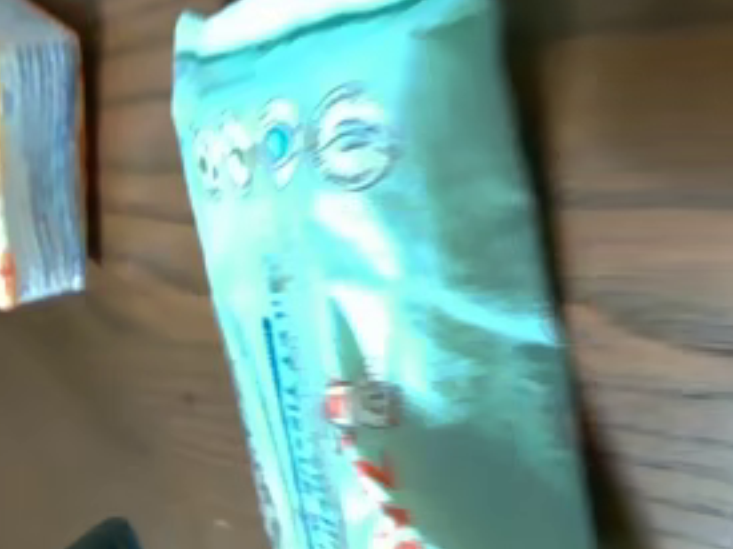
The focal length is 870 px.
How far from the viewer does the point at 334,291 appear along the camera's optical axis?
0.132 metres

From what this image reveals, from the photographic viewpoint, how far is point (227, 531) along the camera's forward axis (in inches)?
9.21

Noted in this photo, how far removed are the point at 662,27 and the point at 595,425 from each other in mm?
62

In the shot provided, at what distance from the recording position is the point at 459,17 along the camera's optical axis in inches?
4.74

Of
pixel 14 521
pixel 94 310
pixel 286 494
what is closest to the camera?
pixel 286 494

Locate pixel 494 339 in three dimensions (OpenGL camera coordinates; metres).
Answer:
(0.019, -0.010, -0.128)

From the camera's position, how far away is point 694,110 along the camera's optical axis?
111mm

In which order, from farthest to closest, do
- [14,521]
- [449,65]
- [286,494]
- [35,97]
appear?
[14,521] > [35,97] > [286,494] > [449,65]

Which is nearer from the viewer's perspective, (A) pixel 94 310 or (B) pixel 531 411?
(B) pixel 531 411

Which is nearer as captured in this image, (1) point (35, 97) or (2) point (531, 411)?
(2) point (531, 411)

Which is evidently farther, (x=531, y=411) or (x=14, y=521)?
(x=14, y=521)

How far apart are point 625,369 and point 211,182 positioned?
0.075 meters

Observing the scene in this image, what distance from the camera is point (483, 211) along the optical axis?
0.125m

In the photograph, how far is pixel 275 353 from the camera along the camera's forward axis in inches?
5.70

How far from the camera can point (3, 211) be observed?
0.216m

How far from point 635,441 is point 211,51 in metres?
0.095

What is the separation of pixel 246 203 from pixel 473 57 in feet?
0.147

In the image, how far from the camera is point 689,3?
4.26 inches

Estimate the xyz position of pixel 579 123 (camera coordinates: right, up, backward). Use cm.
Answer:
(3.1, 2.2, -12.5)

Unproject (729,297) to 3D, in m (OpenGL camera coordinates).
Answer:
(0.049, -0.003, -0.115)

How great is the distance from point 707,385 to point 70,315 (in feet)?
0.672

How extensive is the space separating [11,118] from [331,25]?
4.37 inches

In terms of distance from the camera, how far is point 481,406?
0.424ft
